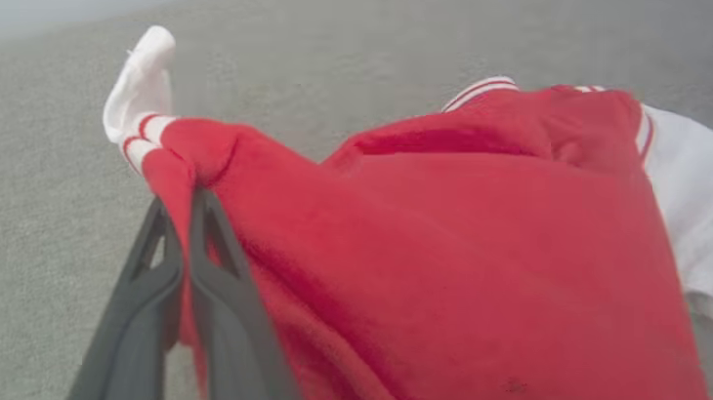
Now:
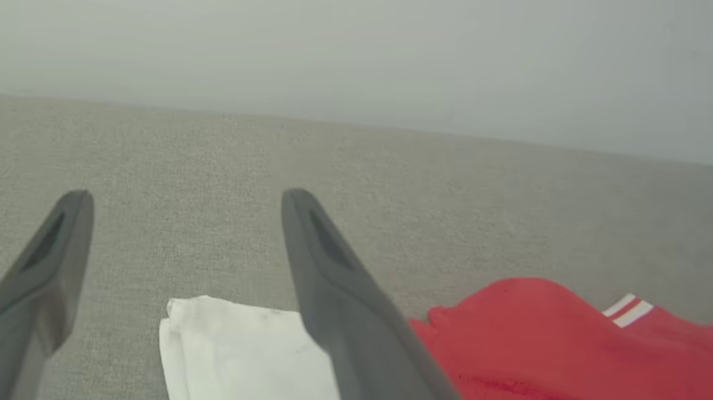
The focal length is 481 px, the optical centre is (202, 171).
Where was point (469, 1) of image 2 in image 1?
out of view
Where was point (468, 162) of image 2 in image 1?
[338, 2]
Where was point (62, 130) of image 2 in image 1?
out of view
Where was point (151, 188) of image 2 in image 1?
out of view
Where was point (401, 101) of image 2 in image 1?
out of view
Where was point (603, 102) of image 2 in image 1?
out of view
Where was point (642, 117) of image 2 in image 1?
out of view
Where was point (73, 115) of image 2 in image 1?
out of view
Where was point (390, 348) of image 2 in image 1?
on the gripper
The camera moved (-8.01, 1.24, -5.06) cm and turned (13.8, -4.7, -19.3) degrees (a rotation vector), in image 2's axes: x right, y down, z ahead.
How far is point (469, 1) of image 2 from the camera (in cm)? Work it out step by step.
Match in image 1: out of view, so can't triangulate
Depth by eye ~ 54.7 cm
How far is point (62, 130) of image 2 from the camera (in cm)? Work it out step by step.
Match in image 1: out of view, so can't triangulate
Depth by eye ~ 43.7 cm
